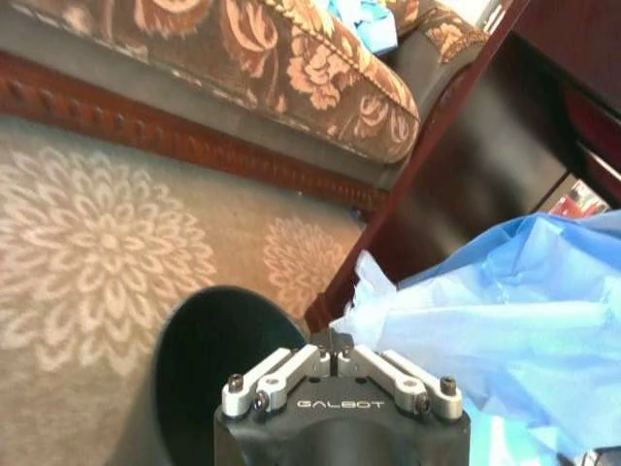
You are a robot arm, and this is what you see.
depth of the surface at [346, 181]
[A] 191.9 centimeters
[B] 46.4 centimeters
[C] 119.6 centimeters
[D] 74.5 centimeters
C
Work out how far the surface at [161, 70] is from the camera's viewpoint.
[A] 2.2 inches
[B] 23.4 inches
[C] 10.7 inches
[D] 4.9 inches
B
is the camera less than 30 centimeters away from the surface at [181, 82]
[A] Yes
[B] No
B
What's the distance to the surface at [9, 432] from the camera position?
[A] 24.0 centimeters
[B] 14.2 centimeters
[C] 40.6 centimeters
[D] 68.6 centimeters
C
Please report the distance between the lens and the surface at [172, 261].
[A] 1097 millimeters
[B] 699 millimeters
B
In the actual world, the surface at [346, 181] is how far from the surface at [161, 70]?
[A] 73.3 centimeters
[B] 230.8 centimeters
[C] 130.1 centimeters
A
